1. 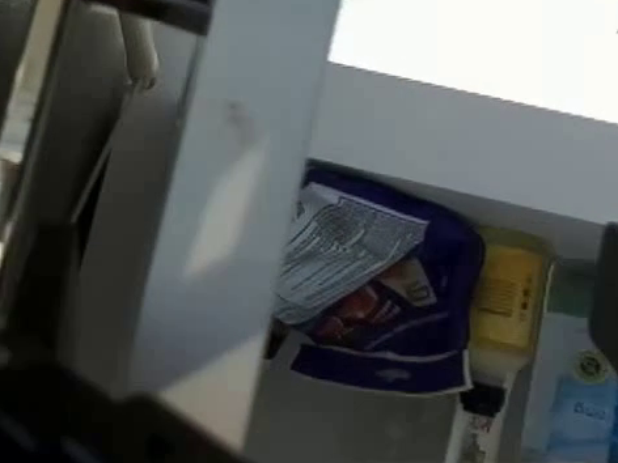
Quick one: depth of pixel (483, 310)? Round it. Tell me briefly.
25 inches, roughly.
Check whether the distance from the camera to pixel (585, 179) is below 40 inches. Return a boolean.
True
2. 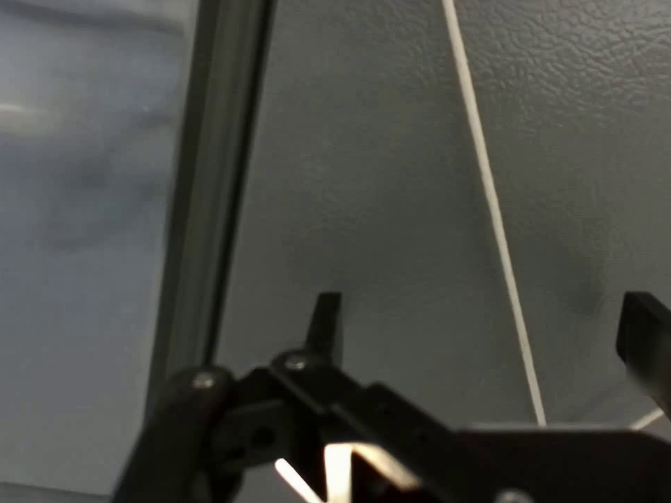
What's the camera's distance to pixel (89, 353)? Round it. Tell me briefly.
That's 7 inches.
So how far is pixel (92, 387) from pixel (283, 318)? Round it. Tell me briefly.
approx 3 inches
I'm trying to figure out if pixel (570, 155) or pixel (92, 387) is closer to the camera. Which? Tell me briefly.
The closer one is pixel (570, 155).
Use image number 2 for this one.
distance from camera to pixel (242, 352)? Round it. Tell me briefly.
About 7 inches.
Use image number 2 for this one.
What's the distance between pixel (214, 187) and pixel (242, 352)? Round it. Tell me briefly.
Estimated: 2 inches.
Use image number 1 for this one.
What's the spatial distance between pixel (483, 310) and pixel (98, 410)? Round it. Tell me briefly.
Close to 22 inches.
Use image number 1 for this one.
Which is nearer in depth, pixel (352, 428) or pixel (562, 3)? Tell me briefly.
Pixel (352, 428), it seems.
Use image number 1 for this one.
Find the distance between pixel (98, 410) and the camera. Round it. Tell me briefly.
Estimated at 4 inches.
